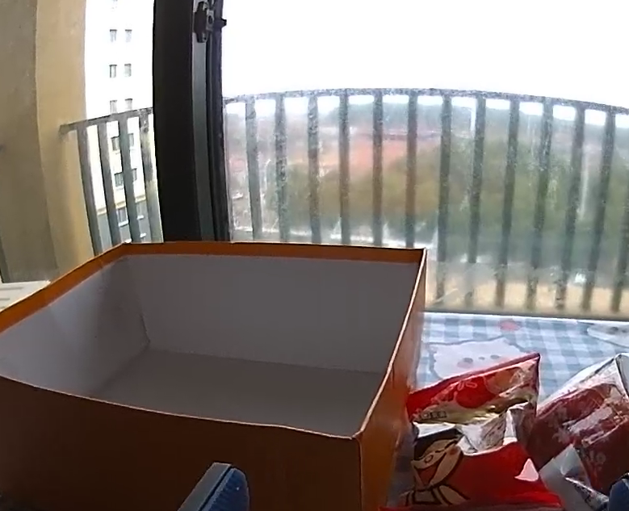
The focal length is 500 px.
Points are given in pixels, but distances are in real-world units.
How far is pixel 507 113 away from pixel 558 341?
31.5 cm

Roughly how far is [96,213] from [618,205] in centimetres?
232.6

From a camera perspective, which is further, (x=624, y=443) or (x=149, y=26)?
(x=149, y=26)

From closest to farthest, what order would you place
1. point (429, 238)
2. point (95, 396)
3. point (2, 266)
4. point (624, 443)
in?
point (624, 443), point (95, 396), point (429, 238), point (2, 266)

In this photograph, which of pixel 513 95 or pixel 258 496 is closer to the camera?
pixel 258 496

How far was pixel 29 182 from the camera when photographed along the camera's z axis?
6.988ft

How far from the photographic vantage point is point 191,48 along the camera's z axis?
59.2cm

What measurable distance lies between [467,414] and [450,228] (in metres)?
0.412

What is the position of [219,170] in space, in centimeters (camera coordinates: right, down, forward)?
(-13.7, -12.1, 69.2)

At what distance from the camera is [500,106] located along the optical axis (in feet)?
1.967

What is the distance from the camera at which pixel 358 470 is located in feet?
0.549

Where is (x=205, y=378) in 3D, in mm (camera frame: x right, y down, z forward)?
(-99, 105, 427)

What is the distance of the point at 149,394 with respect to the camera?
40.8cm

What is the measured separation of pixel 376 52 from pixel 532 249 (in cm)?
34.5

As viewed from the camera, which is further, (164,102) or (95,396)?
(164,102)

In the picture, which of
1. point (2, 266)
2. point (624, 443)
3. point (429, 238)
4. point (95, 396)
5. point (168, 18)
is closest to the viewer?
point (624, 443)

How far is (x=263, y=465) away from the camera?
0.179 metres

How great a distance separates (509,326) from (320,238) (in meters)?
0.313

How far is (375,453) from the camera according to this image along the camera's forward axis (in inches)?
7.83

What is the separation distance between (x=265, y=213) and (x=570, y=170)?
16.90 inches

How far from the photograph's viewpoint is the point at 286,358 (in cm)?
41.6

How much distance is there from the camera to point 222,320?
1.323ft

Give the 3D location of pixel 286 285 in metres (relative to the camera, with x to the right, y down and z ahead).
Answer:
(-0.021, 0.022, 0.377)
